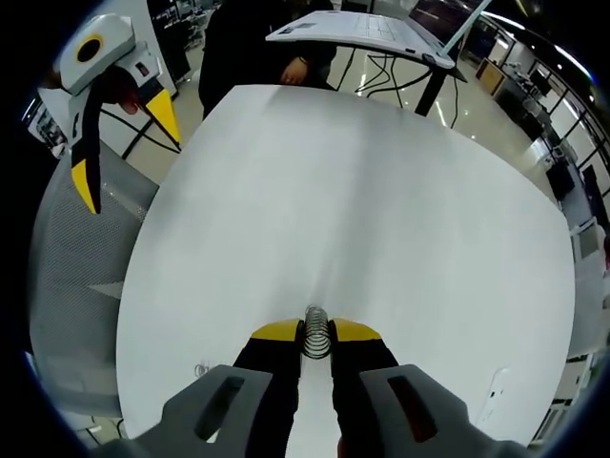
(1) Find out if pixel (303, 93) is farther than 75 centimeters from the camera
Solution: no
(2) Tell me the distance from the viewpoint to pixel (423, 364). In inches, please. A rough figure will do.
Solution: ~7 inches
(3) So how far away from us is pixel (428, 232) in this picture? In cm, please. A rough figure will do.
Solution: ~23 centimeters
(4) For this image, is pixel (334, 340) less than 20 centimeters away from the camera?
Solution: yes
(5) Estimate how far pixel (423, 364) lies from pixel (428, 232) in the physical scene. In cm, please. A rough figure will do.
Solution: ~16 centimeters
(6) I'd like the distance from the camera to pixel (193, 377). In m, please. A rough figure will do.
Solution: ~0.15 meters
